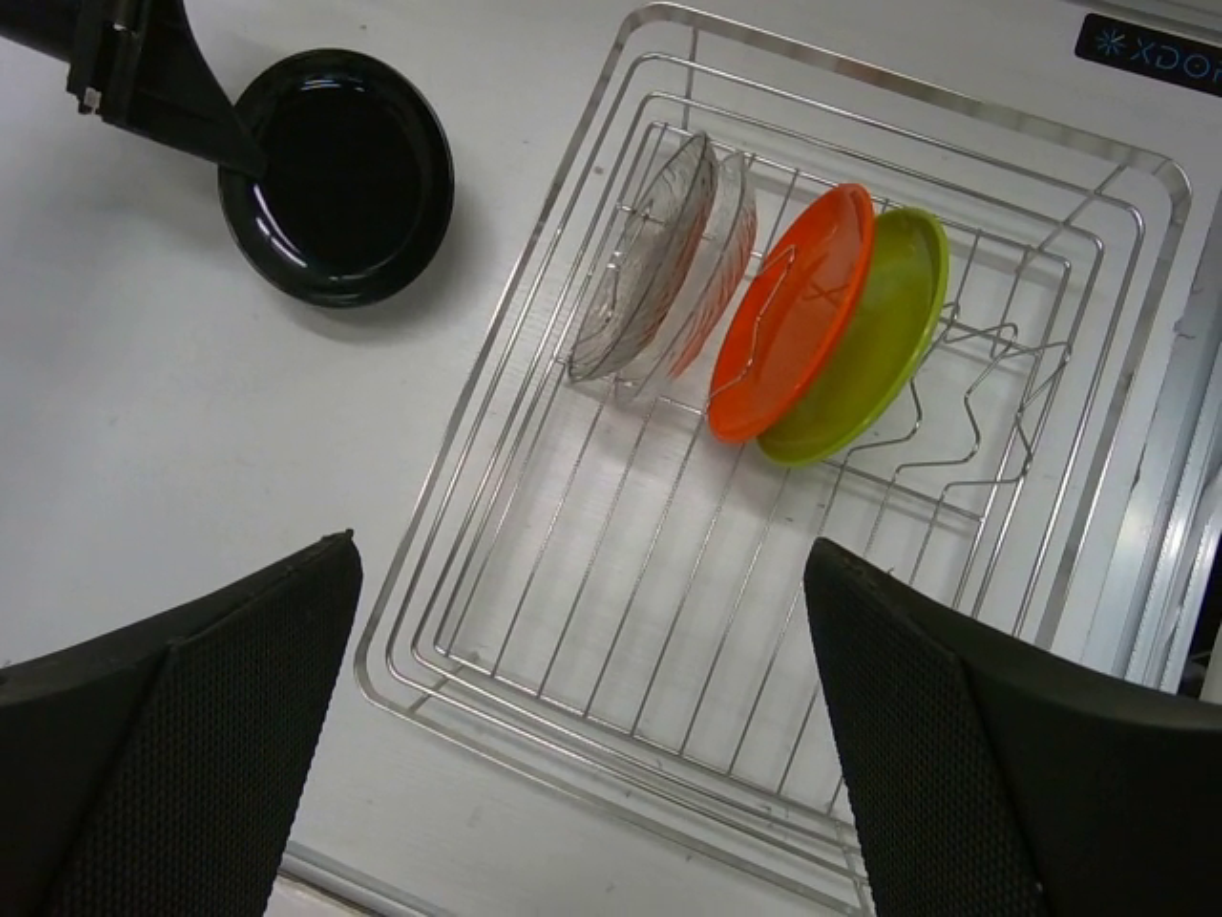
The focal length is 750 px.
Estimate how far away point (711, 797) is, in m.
0.452
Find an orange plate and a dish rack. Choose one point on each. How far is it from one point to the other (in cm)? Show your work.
Orange plate: pixel (791, 319), depth ≈ 40.8 cm
Dish rack: pixel (587, 619), depth ≈ 47.2 cm
Offset across the image ≈ 21.0 cm
Depth offset = 47.2 - 40.8 = 6.4 cm
Total distance = √(offset across the image² + depth offset²) = √(21.0² + 6.4²) = 22.0 cm
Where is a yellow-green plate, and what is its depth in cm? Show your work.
Position in the image: (881, 352)
Edges: (805, 464), (937, 220)
Size in the image = √((937 - 805)² + (464 - 220)²) = 277 px
Actual size ≈ 13.3 cm
Distance = focal length × actual size / size in the image = 750 × 13.3 / 277 = 36.0 cm
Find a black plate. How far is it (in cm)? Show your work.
Position in the image: (340, 224)
Edges: (308, 300), (369, 57)
Size in the image = √((369 - 308)² + (300 - 57)²) = 251 px
Actual size ≈ 15.3 cm
Distance = focal length × actual size / size in the image = 750 × 15.3 / 251 = 45.7 cm
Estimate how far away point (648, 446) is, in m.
0.484
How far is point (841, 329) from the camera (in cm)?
34.3
